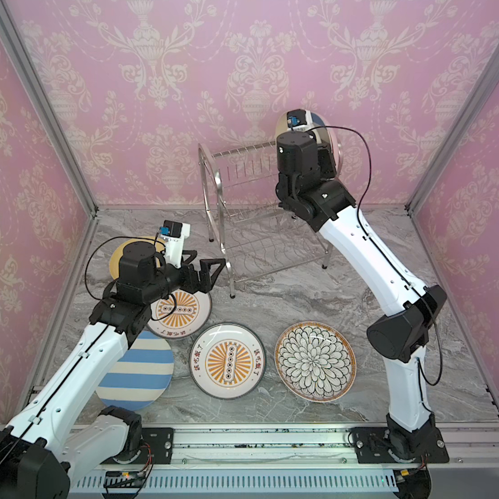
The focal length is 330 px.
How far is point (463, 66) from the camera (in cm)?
87.7
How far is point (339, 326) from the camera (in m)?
0.944
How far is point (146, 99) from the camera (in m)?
0.952
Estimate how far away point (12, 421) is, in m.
0.417
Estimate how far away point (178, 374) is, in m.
0.860
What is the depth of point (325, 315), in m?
0.961
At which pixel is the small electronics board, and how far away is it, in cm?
(113, 478), 74.6 cm
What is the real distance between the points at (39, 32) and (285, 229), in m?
0.881
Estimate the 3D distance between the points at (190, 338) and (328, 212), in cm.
55.8
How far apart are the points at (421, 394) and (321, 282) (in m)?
0.456
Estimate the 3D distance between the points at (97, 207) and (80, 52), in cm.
56.3
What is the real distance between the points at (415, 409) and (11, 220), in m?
0.991
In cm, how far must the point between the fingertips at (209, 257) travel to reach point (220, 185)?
16.5
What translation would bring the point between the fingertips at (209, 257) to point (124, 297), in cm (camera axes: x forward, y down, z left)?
-16.2, 6.3, 14.0
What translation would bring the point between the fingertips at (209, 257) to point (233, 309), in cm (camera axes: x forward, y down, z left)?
21.5, 16.3, -5.5
